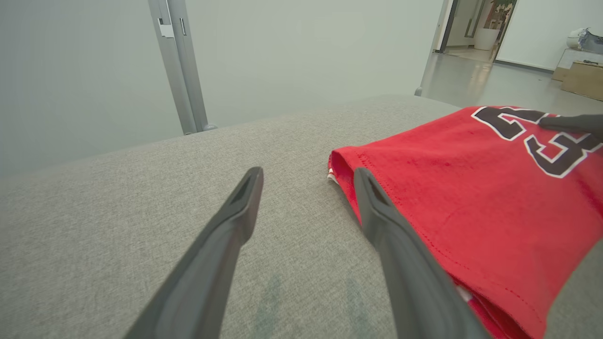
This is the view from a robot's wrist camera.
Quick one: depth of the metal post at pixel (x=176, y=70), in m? 0.537 m
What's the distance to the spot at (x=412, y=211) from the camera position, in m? 0.174 m
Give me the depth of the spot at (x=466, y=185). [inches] 7.3 in
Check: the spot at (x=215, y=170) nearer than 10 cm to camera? no
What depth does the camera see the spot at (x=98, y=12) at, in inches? 16.4 in
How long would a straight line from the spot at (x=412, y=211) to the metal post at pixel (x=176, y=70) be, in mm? 583 mm
